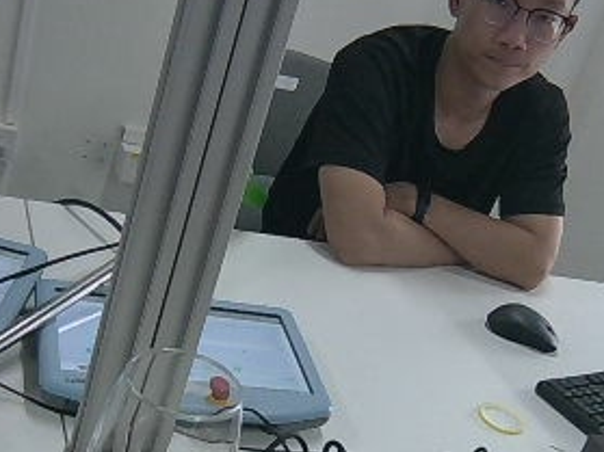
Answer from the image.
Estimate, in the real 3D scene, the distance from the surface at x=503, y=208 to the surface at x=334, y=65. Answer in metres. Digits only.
0.36
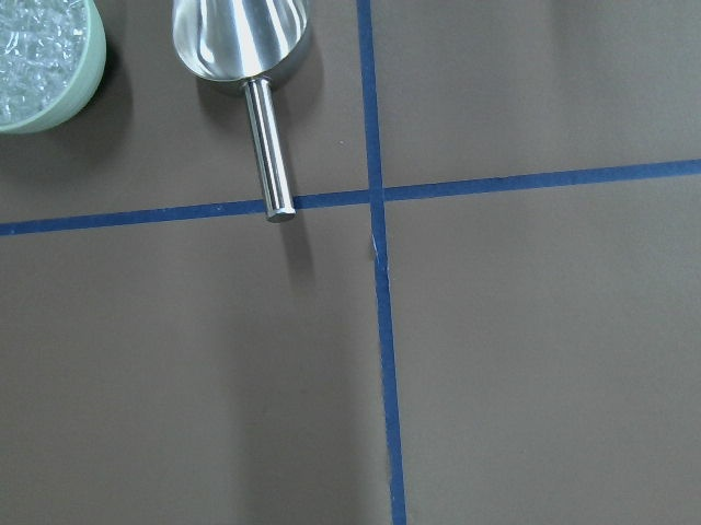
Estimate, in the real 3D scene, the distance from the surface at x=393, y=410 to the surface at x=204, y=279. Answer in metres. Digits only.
0.17
